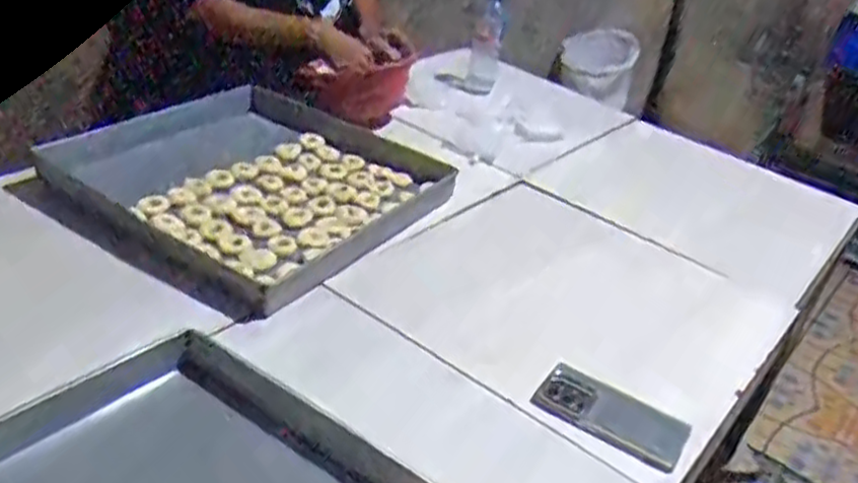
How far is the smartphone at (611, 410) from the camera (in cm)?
82.7
